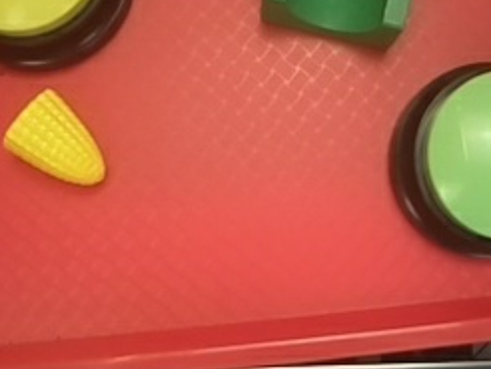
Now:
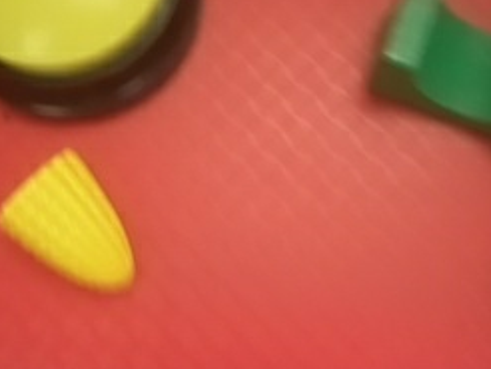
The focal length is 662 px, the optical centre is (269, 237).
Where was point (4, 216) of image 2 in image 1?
[8, 139]
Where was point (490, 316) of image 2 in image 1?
[370, 177]
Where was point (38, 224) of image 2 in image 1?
[33, 143]
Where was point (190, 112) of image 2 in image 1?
[134, 53]
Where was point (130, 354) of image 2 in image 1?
[111, 232]
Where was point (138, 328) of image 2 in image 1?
[114, 213]
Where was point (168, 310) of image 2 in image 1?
[134, 198]
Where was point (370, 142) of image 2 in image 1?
[269, 59]
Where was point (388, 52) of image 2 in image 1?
out of view
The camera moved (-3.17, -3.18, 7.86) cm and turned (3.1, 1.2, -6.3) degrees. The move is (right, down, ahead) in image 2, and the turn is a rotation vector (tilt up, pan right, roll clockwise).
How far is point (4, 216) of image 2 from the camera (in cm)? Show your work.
Same point in image 1: (8, 139)
Lens distortion: small
With the camera's turn undone = (8, 139) rotated by (-3.1, -1.2, 6.3) degrees = (4, 146)
Parallax in y = 146 − 216 = -70 px
Pixels from centre = 146 − 237 = -91 px
Depth = (focal length × move down − pixels from centre × move ahead) ÷ parallax = (662 × (-3.18) − (-91) × 7.86) ÷ (-70) = (-2105.16 − (-715.26)) ÷ (-70) = -1389.9 ÷ (-70) = 19.9 cm
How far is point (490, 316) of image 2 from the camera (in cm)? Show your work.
Same point in image 1: (370, 177)
Lens distortion: small
With the camera's turn undone = (370, 177) rotated by (-3.1, -1.2, 6.3) degrees = (360, 224)
Parallax in x = 360 − 490 = -130 px
Pixels from centre = 360 − 269 = 91 px
Depth = (focal length × move right − pixels from centre × move ahead) ÷ parallax = (662 × (-3.17) − 91 × 7.86) ÷ (-130) = (-2098.54 − 715.26) ÷ (-130) = -2813.8 ÷ (-130) = 21.6 cm
